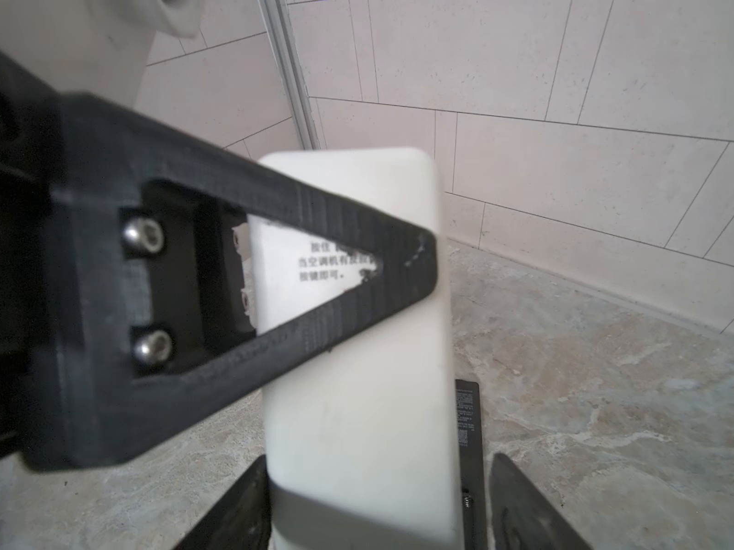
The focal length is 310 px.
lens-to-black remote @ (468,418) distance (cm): 33
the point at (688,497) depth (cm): 26
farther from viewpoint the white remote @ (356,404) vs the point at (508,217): point at (508,217)
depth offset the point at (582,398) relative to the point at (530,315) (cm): -9
